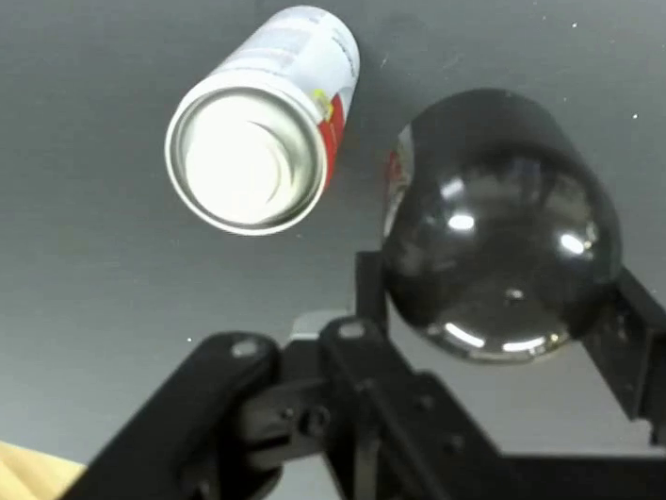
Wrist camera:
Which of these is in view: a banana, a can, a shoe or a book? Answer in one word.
Can
The spot at (501, 227) further away than pixel (76, 359)?
nope
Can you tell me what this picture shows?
A black robotic gripper is positioned around a shiny, dark rounded object, with a white and red cylinder beside it on a dark grey surface.
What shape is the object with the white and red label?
It is shaped like a cylinder.
